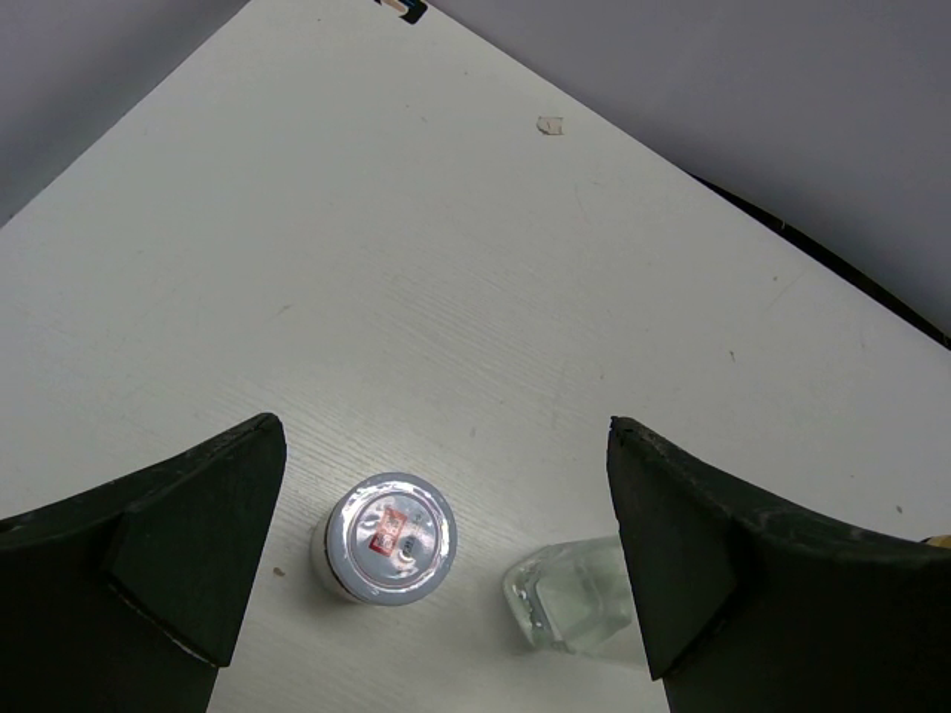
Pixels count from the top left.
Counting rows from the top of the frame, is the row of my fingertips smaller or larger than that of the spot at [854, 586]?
smaller
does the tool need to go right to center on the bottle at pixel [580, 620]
yes
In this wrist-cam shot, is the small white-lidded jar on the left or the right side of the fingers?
left
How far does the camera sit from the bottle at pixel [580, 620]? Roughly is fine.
33 cm
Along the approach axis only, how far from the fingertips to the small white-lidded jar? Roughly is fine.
2 cm
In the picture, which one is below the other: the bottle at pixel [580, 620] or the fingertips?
the bottle at pixel [580, 620]
